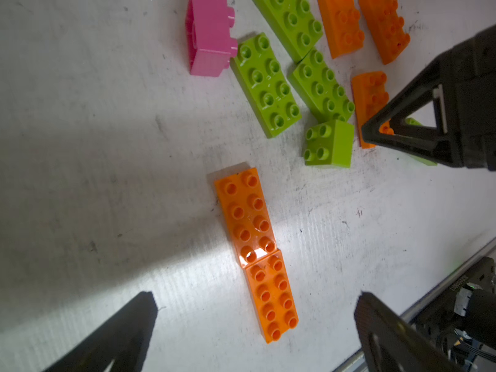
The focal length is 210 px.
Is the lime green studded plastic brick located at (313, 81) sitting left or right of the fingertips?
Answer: right
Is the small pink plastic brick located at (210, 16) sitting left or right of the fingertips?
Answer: left
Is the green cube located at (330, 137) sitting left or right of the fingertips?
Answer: right
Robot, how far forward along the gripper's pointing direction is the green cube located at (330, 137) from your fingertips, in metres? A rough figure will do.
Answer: 0.09
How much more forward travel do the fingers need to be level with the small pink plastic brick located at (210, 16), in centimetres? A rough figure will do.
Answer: 8
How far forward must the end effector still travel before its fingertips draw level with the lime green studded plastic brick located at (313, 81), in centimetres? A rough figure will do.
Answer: 12
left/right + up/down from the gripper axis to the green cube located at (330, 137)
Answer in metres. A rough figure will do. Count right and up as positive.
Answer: (0.06, 0.05)
